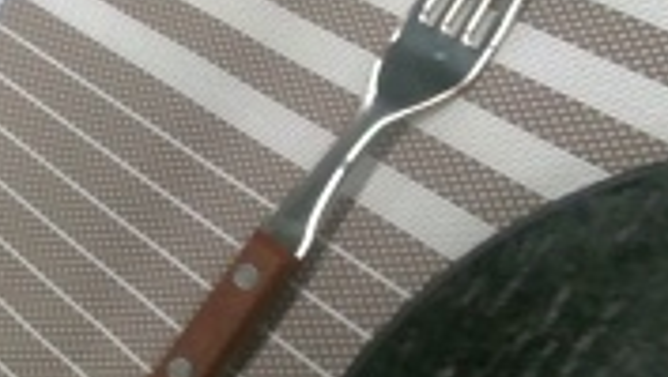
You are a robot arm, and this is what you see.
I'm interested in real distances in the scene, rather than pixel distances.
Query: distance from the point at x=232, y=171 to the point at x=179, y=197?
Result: about 1.6 centimetres
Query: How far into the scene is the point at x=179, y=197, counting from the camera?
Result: about 21.3 centimetres
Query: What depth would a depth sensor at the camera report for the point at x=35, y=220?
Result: about 22.5 centimetres
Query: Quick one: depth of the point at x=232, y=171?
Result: about 21.1 centimetres
